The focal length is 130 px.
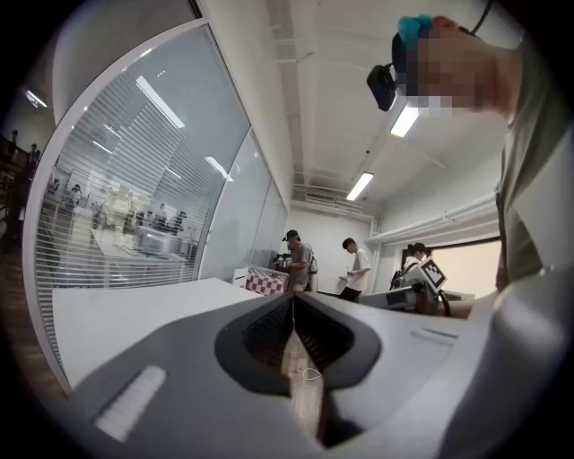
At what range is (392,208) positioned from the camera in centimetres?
323.0

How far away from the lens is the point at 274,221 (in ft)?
9.990

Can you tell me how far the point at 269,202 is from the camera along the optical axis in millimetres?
2466

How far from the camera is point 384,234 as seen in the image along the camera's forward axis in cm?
291.1

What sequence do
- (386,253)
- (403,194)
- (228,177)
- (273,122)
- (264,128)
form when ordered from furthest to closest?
(386,253) > (403,194) > (273,122) > (264,128) > (228,177)

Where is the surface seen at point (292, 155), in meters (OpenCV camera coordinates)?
(0.121, -1.876, 3.228)

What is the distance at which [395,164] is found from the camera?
2205mm

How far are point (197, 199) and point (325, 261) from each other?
384.6 cm

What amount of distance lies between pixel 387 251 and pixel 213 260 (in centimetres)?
411.1

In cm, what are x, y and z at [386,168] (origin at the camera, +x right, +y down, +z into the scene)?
(213.0, -129.4, 242.8)

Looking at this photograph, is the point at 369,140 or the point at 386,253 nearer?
the point at 369,140

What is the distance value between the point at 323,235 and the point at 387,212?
2.094 m

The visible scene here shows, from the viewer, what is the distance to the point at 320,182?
12.921 feet

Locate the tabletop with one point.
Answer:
(117, 313)

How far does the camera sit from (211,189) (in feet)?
3.290

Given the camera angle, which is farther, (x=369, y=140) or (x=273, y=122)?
(x=369, y=140)

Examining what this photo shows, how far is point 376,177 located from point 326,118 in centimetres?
182.3

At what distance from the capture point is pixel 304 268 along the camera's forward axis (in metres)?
1.937
